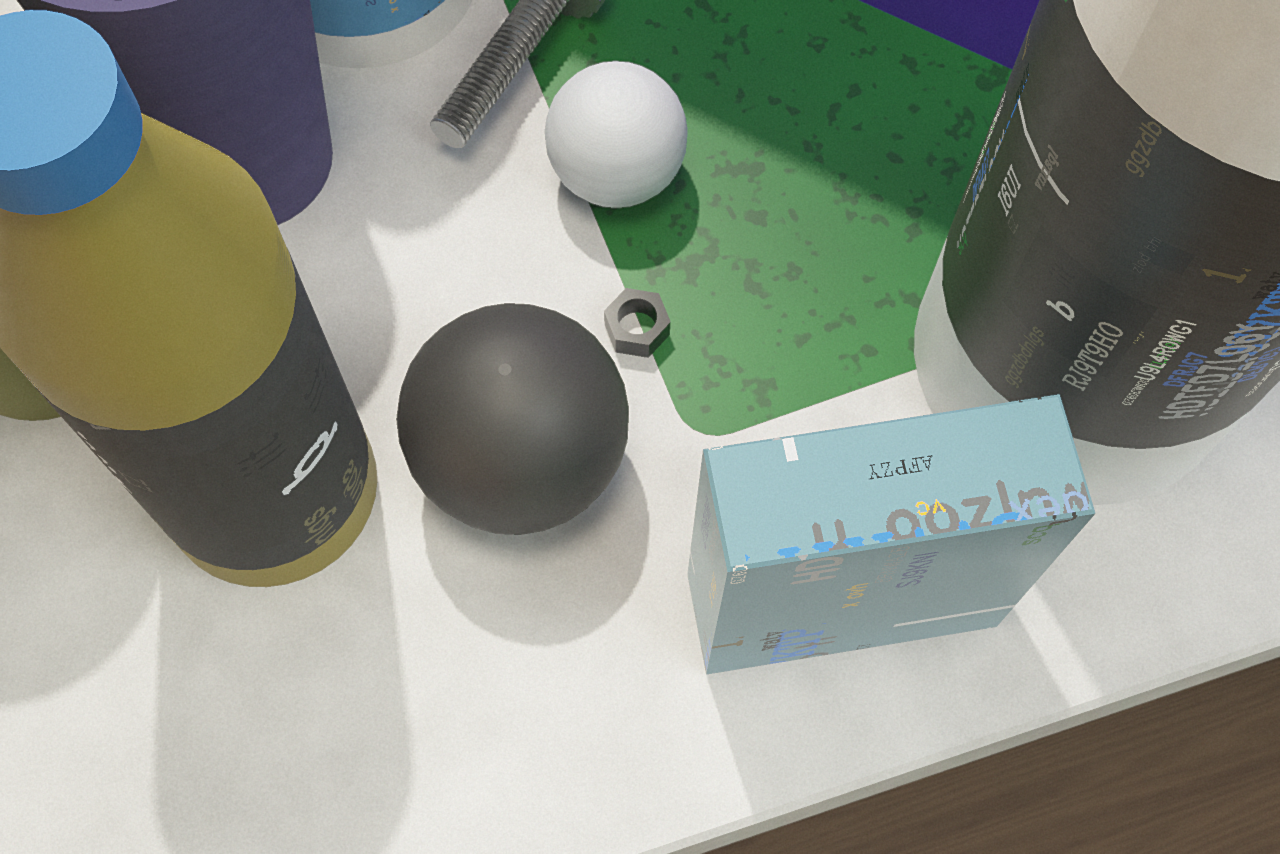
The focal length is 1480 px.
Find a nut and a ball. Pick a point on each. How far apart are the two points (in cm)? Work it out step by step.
Nut: at (637, 305), depth ≈ 40.8 cm
Ball: at (513, 418), depth ≈ 33.9 cm
Difference across the image ≈ 4.3 cm
Depth difference = 40.8 - 33.9 = 6.9 cm
Straight-line distance = √(difference across the image² + depth difference²) = √(4.3² + 6.9²) = 8.1 cm
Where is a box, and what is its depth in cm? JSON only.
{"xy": [880, 531], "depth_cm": 29.5}
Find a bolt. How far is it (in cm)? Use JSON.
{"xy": [500, 65], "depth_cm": 42.2}
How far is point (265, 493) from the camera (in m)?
0.328
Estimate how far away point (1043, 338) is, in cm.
32.8
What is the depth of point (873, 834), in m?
0.979
